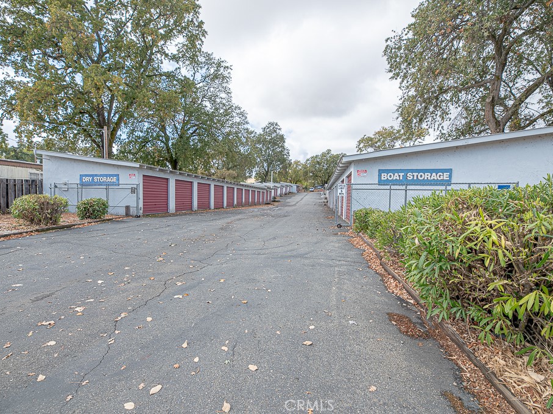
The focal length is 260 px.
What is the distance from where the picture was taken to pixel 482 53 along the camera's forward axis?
37.9 ft

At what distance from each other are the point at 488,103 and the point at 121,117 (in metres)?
24.5

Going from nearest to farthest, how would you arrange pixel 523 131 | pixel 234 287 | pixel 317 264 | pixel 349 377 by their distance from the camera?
pixel 349 377
pixel 234 287
pixel 317 264
pixel 523 131

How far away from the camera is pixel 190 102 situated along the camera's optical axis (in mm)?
24116

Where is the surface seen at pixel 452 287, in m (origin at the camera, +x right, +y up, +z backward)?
(1.69, -0.78, -2.58)

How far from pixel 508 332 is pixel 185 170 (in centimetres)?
2954

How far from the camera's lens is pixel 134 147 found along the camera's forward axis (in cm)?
2458

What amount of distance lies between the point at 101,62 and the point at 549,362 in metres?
25.6

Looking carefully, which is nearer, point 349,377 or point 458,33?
point 349,377

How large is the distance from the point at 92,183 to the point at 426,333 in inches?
702

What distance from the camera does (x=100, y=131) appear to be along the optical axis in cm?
1940

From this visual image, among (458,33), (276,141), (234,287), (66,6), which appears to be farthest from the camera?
(276,141)

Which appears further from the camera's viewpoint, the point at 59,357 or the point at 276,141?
the point at 276,141

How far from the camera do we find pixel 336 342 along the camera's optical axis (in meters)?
2.58

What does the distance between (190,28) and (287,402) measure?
26.6m

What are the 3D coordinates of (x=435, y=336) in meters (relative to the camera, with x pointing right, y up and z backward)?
(1.64, -1.35, -2.77)

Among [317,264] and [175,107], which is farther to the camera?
[175,107]

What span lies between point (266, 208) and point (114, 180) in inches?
543

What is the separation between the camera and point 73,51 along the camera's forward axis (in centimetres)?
1605

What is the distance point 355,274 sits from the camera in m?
4.75

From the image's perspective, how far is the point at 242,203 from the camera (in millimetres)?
29642

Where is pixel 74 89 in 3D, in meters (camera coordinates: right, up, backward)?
(-13.66, 7.92, -16.72)

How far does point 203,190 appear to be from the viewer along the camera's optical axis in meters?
20.8
